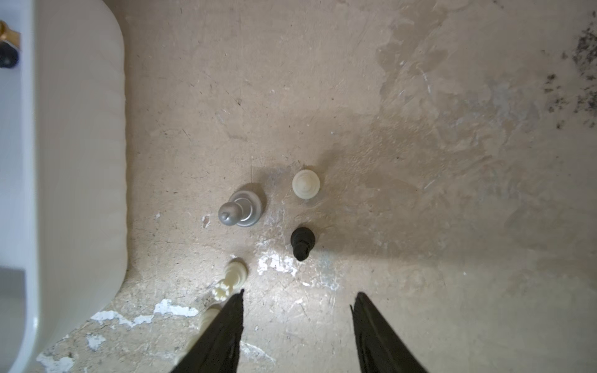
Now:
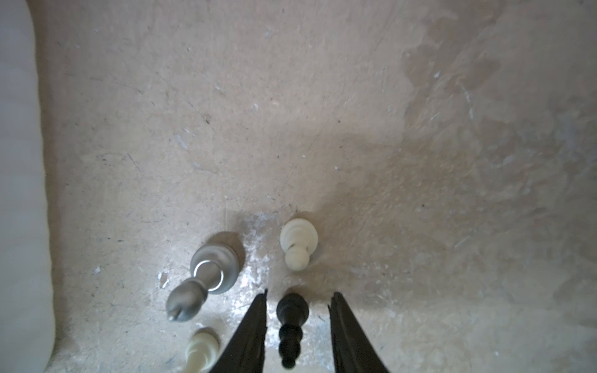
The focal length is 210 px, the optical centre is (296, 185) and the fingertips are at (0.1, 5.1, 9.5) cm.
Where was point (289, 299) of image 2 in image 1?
[301, 229]
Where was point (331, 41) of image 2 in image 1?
[325, 44]
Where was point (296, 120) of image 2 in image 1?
[301, 99]
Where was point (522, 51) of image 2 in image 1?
[462, 43]
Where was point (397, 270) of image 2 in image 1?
[381, 208]
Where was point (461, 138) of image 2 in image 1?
[423, 107]
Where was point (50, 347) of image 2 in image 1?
[123, 275]
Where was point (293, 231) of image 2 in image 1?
[302, 177]
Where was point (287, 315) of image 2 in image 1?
[300, 237]
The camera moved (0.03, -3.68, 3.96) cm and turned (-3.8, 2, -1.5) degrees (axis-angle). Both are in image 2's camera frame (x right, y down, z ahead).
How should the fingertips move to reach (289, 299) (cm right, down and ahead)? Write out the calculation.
Match in image 1: (301, 229)
Lens distortion: small
Corrected for the turn = (301, 229) rotated by (3.8, -2, 1.5) degrees = (293, 215)
Parallax in y = 215 - 299 = -84 px
Pixels from centre = 215 - 185 = 30 px
Depth = (focal length · move down - pixels from centre · move ahead) / parallax = (210 · (-3.68) - 30 · 3.96) / (-84) = (-772.8 - 118.8) / (-84) = -891.6 / (-84) = 10.6 cm
Right of the camera ≈ -0.4 cm
Down from the camera ≈ 5.3 cm
Offset = (right, down, depth) - fingertips = (-0.4, 5.3, 10.6) - (0.1, 5.1, 9.5) = (-0.5, 0.2, 1.1) cm
Is that point where the fingertips would close? maybe
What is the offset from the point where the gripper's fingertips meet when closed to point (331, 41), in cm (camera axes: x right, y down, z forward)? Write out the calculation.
Match in image 1: (325, 44)
Lens distortion: small, but non-square pixels can throw off triangulation
Estimated depth ≈ 10.7 cm
Right of the camera ≈ 1.8 cm
Down from the camera ≈ -6.9 cm
Offset = (right, down, depth) - fingertips = (1.8, -6.9, 10.7) - (0.1, 5.1, 9.5) = (1.7, -12.0, 1.2) cm
Is that point where the fingertips would close? no
